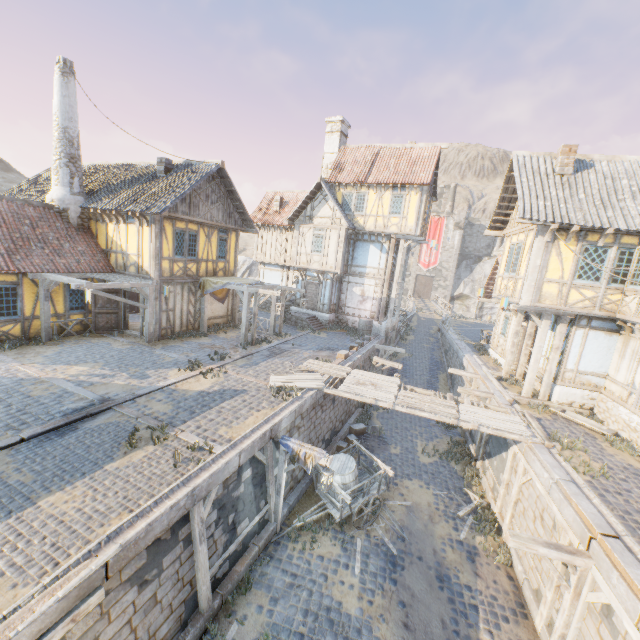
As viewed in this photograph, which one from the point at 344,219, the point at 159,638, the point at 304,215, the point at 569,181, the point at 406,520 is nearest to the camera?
the point at 159,638

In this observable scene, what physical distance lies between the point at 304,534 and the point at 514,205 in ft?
51.7

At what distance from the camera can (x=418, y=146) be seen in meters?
21.3

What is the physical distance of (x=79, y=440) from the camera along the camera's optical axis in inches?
298

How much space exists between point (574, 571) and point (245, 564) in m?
7.27

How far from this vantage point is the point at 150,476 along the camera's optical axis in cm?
670

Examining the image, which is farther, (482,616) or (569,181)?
(569,181)

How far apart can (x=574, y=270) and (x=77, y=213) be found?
2142 centimetres

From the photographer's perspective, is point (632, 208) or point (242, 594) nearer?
point (242, 594)

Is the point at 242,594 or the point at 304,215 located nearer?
the point at 242,594

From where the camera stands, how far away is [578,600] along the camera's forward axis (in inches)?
255

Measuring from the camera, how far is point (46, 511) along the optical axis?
5.59 meters

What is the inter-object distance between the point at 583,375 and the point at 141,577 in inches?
606

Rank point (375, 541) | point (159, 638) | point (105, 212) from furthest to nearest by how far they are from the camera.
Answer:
point (105, 212) → point (375, 541) → point (159, 638)

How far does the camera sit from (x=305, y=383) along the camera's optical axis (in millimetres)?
12023

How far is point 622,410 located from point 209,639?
45.9ft

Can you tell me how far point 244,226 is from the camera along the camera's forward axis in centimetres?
1931

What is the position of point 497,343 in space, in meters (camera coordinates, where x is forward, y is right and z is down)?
(19.89, 11.03, 1.46)

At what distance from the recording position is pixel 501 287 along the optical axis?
14859 millimetres

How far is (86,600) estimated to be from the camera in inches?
179

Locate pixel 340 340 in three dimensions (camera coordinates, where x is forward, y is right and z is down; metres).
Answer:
(19.84, 1.27, 1.27)

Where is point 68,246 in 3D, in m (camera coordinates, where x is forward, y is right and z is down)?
(14.59, -11.46, -3.35)

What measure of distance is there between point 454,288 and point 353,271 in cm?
3728
